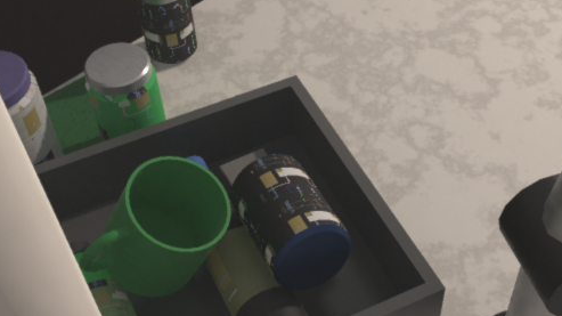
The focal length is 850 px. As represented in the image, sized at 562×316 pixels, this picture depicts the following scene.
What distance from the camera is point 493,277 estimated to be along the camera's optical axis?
809 mm

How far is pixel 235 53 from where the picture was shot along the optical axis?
1045 mm

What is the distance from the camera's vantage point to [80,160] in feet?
2.751

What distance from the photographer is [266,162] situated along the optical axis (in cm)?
76.4

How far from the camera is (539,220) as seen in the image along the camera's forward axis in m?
0.581

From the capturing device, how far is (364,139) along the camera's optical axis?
3.081ft

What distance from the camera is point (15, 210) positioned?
27.9 centimetres

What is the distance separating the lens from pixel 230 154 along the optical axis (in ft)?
3.038

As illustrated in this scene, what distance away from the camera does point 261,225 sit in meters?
0.727

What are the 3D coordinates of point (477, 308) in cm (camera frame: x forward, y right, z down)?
(78.7, 18.5, 14.2)
